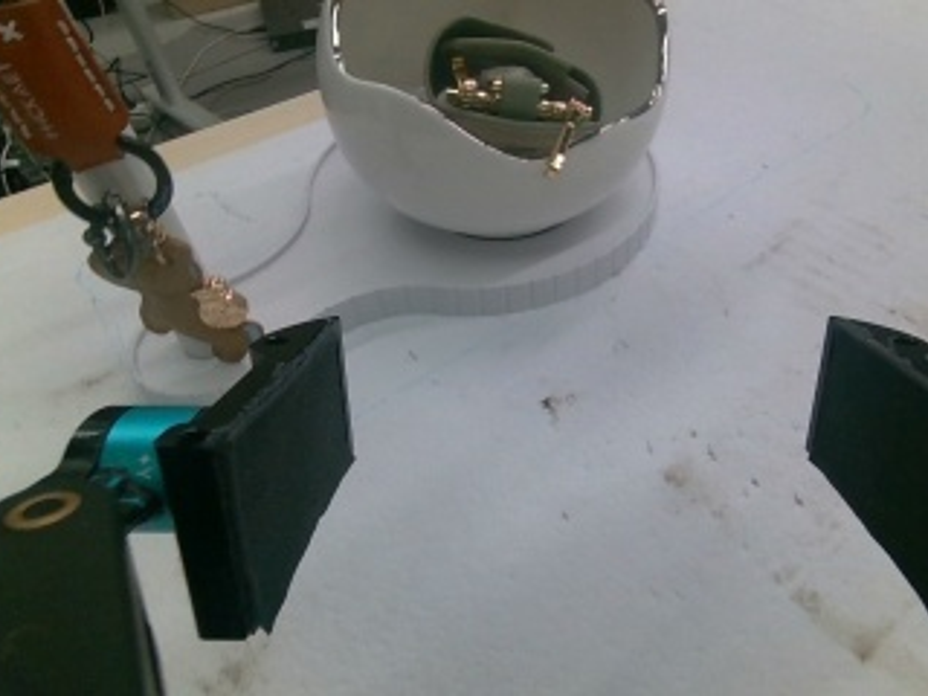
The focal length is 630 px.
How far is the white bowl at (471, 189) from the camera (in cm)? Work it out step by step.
True size ~ 12.1 cm
Edges: (329, 118), (659, 118)
Size in the image = 659 - 329 = 330 px
Depth = focal length * true size / size in the image = 630 * 12.1 / 330 = 23.1 cm
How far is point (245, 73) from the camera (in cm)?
183.4
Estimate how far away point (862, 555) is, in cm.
18.7
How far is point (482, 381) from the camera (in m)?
0.235
